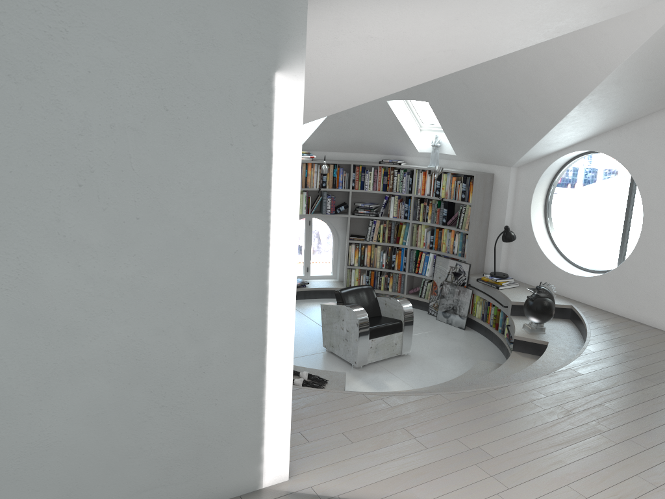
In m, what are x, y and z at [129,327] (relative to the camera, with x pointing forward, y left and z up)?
(2.59, 0.91, -0.43)

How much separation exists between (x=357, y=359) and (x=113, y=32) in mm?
4646

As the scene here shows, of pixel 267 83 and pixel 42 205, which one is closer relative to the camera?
pixel 42 205

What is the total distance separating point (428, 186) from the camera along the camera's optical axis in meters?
8.06

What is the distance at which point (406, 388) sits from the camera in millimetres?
5907

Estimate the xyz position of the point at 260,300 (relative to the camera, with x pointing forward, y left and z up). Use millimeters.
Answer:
(2912, 366, -345)

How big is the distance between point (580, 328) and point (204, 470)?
475 cm

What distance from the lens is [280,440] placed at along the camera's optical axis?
10.3 ft

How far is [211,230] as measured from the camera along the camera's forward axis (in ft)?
8.87

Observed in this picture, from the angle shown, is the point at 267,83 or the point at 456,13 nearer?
the point at 267,83

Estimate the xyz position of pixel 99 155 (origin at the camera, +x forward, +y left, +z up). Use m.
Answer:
(2.39, 0.97, 0.32)

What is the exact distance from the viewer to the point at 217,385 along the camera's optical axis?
9.46 ft

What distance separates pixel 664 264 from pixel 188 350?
521cm

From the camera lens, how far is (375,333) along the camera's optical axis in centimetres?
637

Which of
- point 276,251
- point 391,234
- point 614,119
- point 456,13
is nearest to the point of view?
point 276,251

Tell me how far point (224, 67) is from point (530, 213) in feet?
18.6

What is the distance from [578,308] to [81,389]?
5.63m

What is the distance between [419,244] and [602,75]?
404 centimetres

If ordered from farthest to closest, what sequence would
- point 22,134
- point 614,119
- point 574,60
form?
point 614,119, point 574,60, point 22,134

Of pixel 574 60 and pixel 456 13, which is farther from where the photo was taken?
pixel 574 60

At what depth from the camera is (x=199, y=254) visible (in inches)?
106

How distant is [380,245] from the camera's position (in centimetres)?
856

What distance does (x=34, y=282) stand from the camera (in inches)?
92.7
